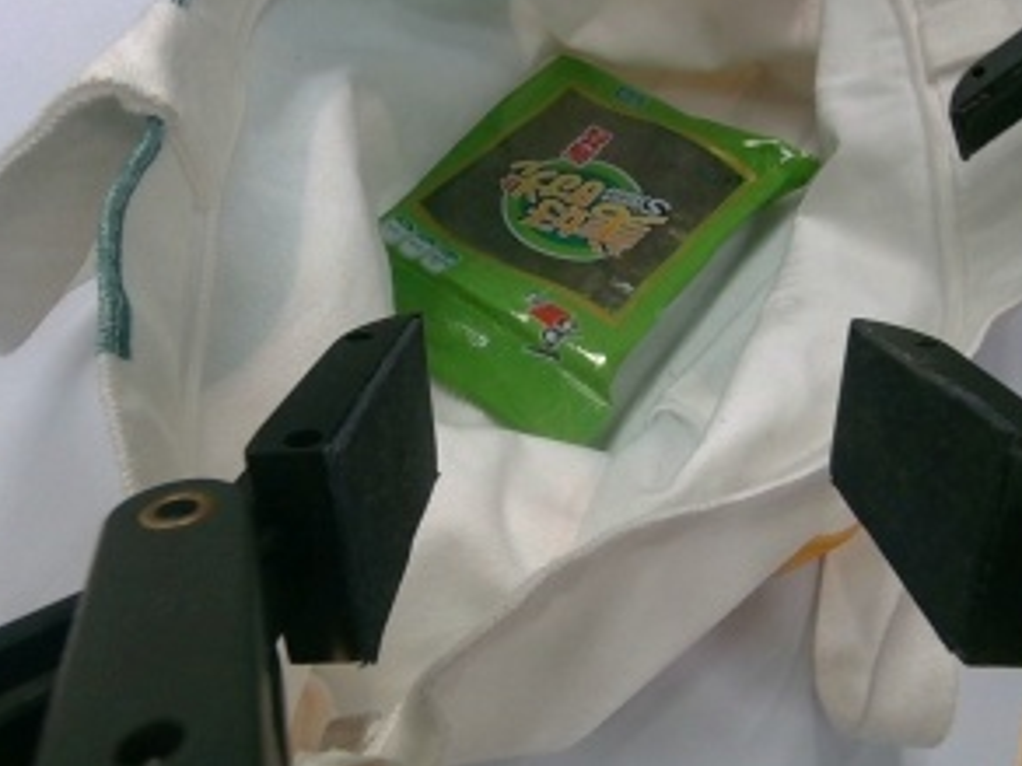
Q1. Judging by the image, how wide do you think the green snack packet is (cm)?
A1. 10.5 centimeters.

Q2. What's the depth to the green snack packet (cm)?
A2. 25.4 centimeters.

